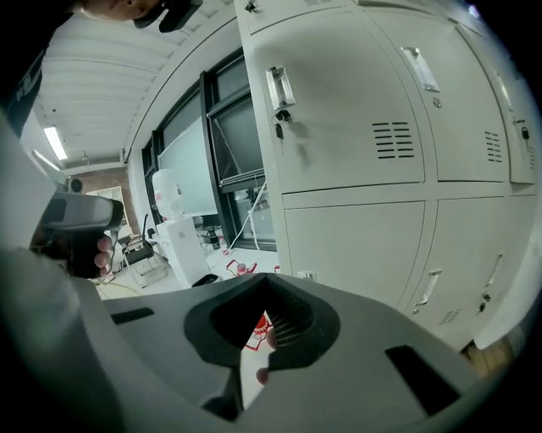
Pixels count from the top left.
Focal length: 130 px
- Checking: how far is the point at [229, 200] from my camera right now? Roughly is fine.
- 137 centimeters.
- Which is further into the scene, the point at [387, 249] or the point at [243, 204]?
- The point at [243, 204].
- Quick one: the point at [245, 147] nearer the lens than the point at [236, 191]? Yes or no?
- Yes.
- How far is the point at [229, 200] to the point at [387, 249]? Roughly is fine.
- 138 centimeters.
